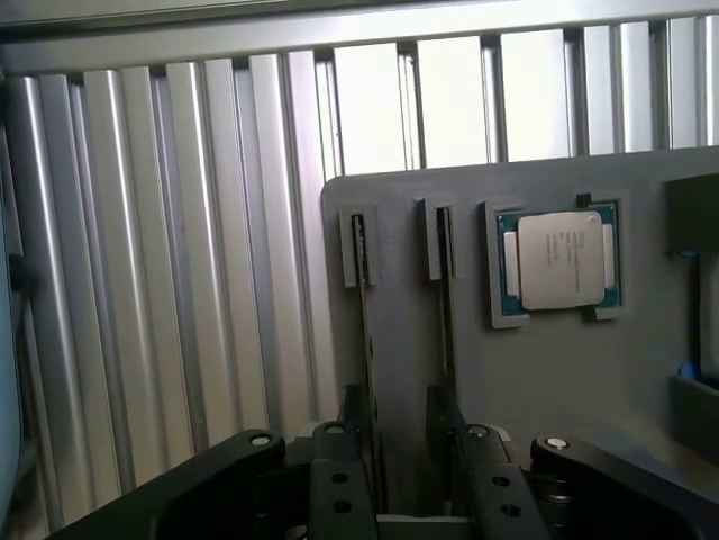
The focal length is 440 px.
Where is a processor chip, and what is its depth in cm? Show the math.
Location: (563, 244)
Opposite edges: (561, 212), (565, 307)
Span in the image = sqrt((565 - 561)**2 + (307 - 212)**2) = 95 px
Real span ~ 4.2 cm
Depth = focal length * real span / span in the image = 440 * 4.2 / 95 = 19.5 cm
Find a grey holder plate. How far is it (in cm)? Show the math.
Location: (560, 374)
Opposite edges: (335, 346), (686, 322)
Span in the image = sqrt((686 - 335)**2 + (346 - 322)**2) = 352 px
Real span ~ 17.0 cm
Depth = focal length * real span / span in the image = 440 * 17.0 / 352 = 21.2 cm
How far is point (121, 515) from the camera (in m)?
0.075
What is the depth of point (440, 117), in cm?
21.5
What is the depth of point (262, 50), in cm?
21.5
